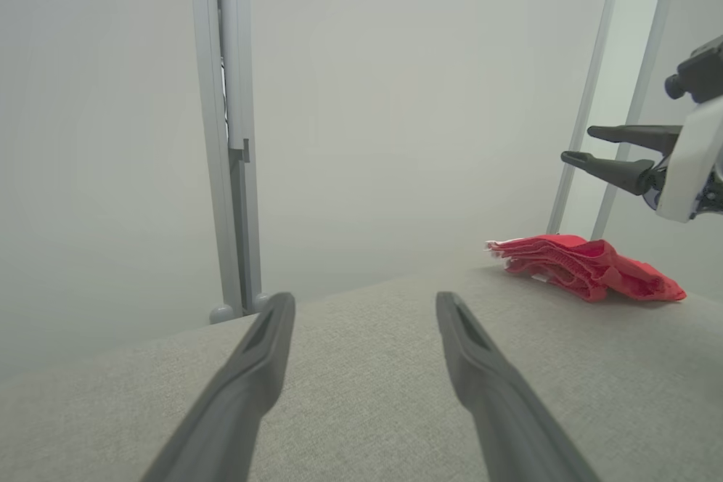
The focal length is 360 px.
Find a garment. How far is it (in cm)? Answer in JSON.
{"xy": [586, 268], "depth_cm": 35.7}
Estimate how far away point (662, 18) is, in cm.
89.1
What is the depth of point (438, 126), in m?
0.743
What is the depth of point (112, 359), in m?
0.260
